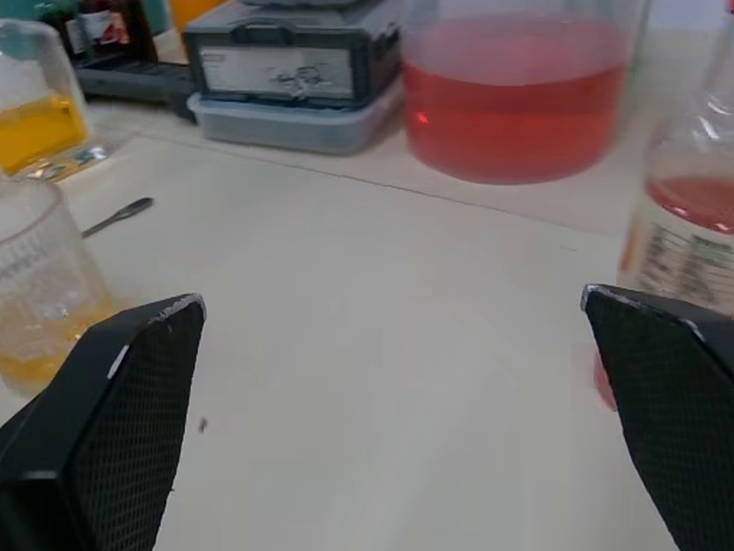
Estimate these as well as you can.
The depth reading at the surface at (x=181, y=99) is 518 mm.
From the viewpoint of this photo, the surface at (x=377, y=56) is 441 mm away.
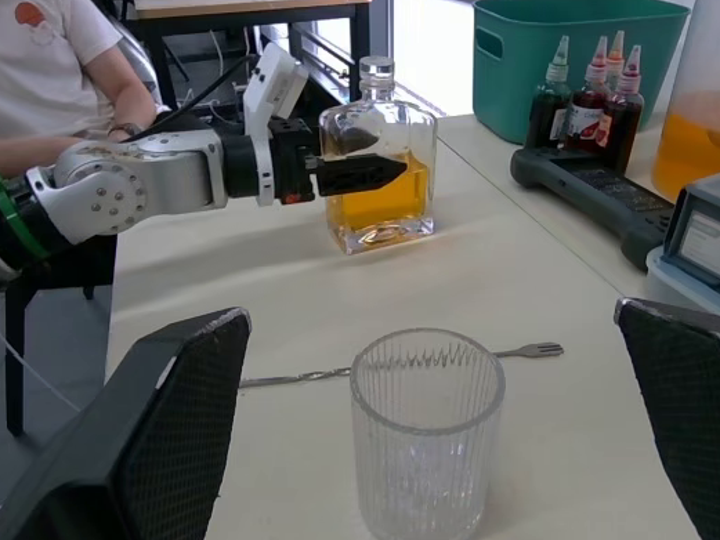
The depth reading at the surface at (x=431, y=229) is 514 mm.
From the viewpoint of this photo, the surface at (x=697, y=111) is 510 mm away.
